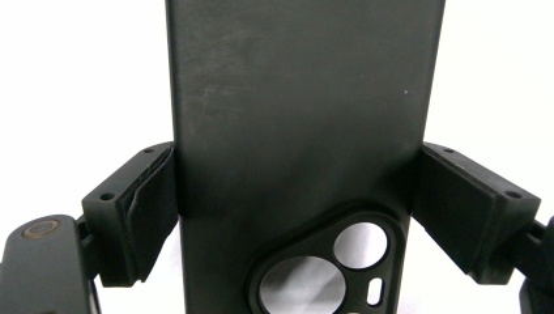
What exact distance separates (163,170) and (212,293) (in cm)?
4.4

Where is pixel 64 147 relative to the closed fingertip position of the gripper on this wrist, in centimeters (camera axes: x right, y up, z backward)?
(-10.1, 0.6, -0.9)

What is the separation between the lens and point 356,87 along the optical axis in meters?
0.08

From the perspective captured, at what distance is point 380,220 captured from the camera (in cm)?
8.4

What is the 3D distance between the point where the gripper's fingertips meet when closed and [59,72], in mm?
104

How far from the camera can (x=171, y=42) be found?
72 mm

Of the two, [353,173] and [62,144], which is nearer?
[353,173]

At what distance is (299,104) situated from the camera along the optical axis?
0.08 metres

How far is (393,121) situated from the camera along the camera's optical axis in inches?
3.11

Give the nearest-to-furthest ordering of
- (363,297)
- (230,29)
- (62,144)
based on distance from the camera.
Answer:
1. (230,29)
2. (363,297)
3. (62,144)

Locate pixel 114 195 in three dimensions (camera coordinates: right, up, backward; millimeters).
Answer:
(-35, -8, -60)

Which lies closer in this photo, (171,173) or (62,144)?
(171,173)

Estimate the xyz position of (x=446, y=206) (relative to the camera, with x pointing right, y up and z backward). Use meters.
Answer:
(0.045, -0.013, -0.074)

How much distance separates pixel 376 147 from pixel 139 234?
0.07 metres

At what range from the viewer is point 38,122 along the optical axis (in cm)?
11.7

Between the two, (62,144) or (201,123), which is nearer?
(201,123)

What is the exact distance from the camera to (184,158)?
8.0 centimetres

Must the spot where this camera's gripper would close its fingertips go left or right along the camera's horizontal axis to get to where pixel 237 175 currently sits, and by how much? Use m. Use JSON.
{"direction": "left", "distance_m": 0.021}

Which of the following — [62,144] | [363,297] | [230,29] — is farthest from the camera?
[62,144]

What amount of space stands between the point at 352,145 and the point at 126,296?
0.12 meters

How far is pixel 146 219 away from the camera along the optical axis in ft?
0.23

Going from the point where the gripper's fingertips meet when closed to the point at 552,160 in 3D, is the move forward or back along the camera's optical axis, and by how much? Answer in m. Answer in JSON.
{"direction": "forward", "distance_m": 0.019}

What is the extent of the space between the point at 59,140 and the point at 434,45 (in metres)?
0.14

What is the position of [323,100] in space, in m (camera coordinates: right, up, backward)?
(0.012, 0.015, -0.076)

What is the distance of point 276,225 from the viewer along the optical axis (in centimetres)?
8.5

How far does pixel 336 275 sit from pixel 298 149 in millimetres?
53

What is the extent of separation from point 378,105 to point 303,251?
48mm
